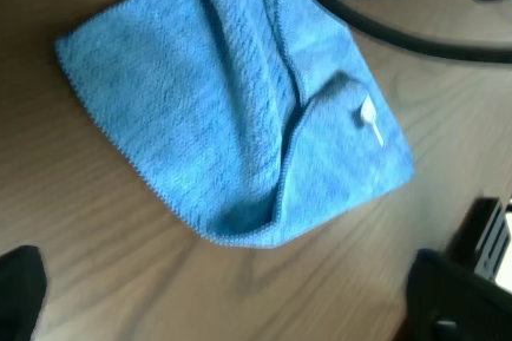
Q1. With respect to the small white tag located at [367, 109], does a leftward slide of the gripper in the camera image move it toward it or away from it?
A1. Away from it.

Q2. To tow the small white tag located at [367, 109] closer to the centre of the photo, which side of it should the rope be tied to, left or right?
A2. Left.

